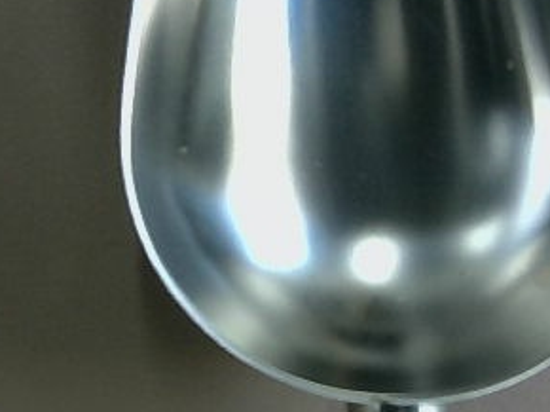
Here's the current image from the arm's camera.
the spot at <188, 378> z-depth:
21.0 centimeters
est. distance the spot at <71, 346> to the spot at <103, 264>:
2.2 centimeters
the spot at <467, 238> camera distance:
18.0 centimeters
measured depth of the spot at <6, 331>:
20.8 centimeters
